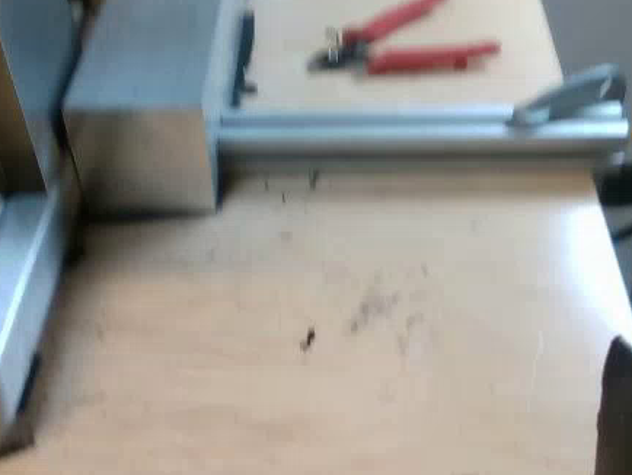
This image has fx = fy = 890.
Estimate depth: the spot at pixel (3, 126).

44.1 centimeters

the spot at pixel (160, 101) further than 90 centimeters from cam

no

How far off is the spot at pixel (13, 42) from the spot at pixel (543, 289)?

29.8 centimeters

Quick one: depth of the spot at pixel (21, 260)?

43.2 centimeters

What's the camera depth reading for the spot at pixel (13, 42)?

43.1 centimeters

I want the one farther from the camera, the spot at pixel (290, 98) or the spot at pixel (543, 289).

the spot at pixel (290, 98)

